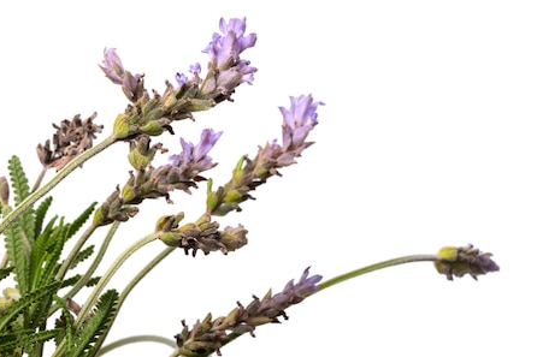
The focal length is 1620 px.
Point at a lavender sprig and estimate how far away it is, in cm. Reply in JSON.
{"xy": [186, 88], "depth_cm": 41.3}
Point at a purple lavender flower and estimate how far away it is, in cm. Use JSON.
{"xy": [158, 176], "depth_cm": 42.2}
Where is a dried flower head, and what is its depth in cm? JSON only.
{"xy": [68, 141], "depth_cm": 44.9}
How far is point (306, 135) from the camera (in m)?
0.43
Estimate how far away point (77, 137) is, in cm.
45.0
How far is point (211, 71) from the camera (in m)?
0.42
